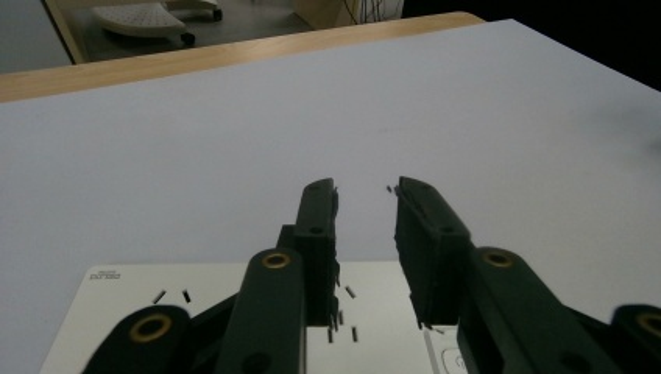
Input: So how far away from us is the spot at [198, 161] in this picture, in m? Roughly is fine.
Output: About 0.28 m
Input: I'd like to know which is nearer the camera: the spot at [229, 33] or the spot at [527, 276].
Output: The spot at [527, 276]
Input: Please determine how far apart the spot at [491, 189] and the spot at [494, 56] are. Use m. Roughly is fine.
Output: About 0.29 m
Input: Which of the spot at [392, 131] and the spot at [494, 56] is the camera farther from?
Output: The spot at [494, 56]
